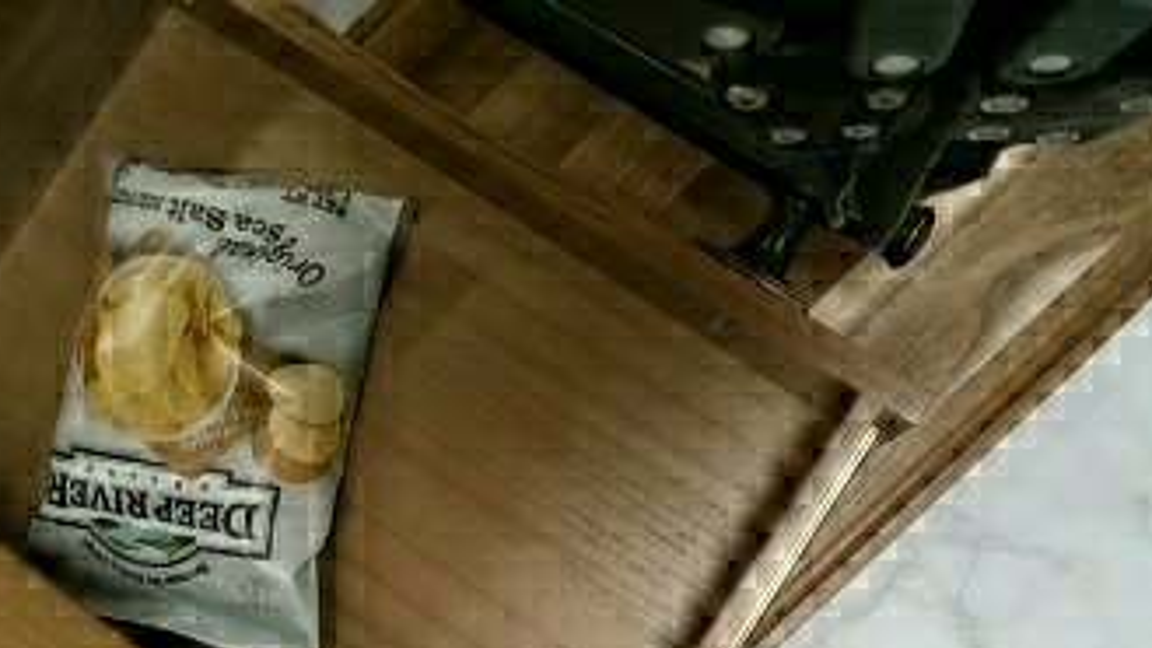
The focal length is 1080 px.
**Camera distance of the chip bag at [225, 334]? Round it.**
40 centimetres

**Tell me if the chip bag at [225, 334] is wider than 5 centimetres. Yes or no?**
yes

